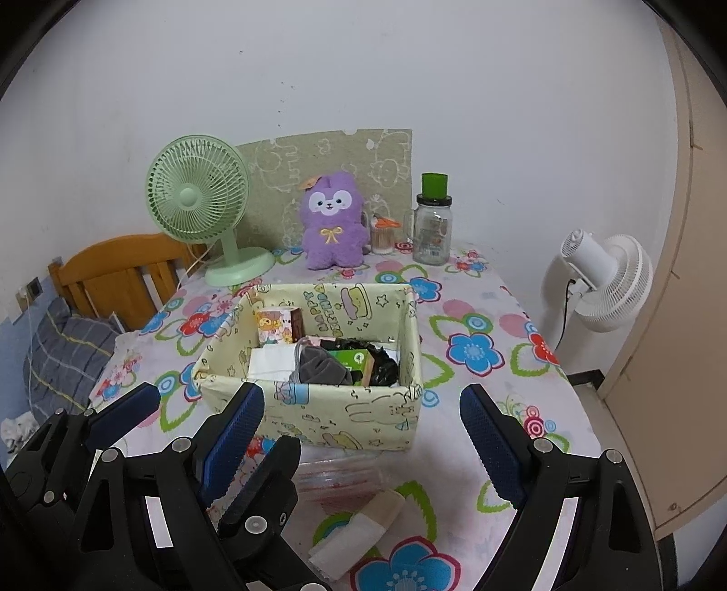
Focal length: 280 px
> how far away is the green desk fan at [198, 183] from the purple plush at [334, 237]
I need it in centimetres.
Approximately 28.6 cm.
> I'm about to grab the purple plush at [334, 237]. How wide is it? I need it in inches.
Approximately 5.0 in.
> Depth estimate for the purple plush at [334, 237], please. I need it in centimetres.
Approximately 54.5 cm.
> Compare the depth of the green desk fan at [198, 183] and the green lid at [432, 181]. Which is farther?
The green lid.
